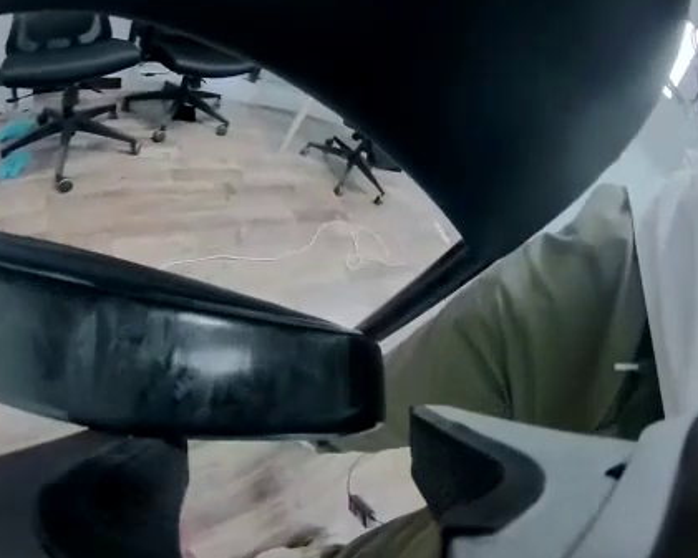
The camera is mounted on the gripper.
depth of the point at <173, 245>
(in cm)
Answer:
approx. 81.3 centimetres
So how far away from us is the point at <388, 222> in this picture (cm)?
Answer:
approx. 185.6 centimetres
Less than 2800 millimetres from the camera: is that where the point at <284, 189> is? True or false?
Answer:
true
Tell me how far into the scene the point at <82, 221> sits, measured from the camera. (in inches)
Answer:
approx. 24.1 inches
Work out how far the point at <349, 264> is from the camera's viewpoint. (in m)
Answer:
approx. 1.347 metres
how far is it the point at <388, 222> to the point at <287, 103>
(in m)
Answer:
approx. 1.485 metres
